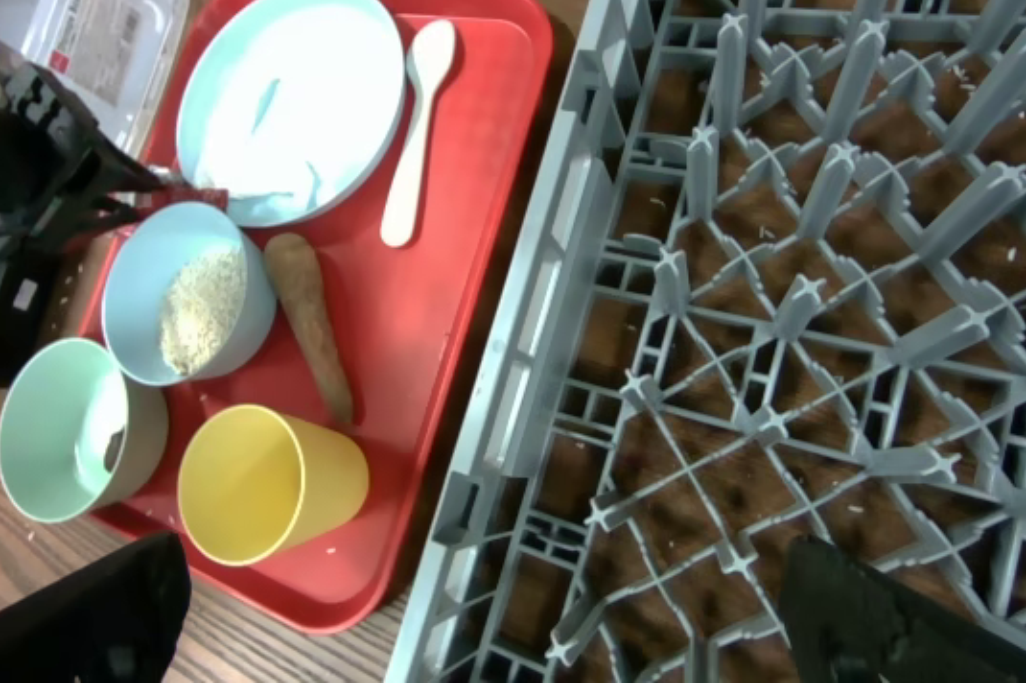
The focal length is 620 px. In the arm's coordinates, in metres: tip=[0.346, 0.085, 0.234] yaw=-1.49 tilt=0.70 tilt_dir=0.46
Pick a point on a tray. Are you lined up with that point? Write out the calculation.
Tray: pixel (401, 292)
Spot straight below the gripper: (605, 509)
Offset right in the image ≈ -0.131 m
Offset up in the image ≈ 0.122 m
Image right, in the arm's axes = (cos(yaw), sin(yaw)) = (cos(-1.49), sin(-1.49)) = (0.081, -0.997)
Image up, in the arm's axes = (-sin(yaw), cos(yaw)) = (0.997, 0.081)
Move = offset right * image right + offset up * image up = -0.131 * (0.081, -0.997) + 0.122 * (0.997, 0.081) = (0.111, 0.140) m
Target = tip + move = (0.346, 0.085) + (0.111, 0.140) = (0.457, 0.225) m
Distance to move = sqrt(0.111^2 + 0.140^2) = 0.179 m
Lined up (within 0.02 m)? 0.179 >= 0.02, so no
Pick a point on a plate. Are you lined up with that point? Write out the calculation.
Plate: pixel (290, 108)
Spot straight below the gripper: (605, 509)
Offset right in the image ≈ -0.224 m
Offset up in the image ≈ 0.267 m
Image right, in the arm's axes = (cos(yaw), sin(yaw)) = (cos(-1.49), sin(-1.49)) = (0.081, -0.997)
Image up, in the arm's axes = (-sin(yaw), cos(yaw)) = (0.997, 0.081)
Move = offset right * image right + offset up * image up = -0.224 * (0.081, -0.997) + 0.267 * (0.997, 0.081) = (0.248, 0.245) m
Target = tip + move = (0.346, 0.085) + (0.248, 0.245) = (0.594, 0.330) m
Distance to move = sqrt(0.248^2 + 0.245^2) = 0.349 m
Lined up (within 0.02 m)? 0.349 >= 0.02, so no
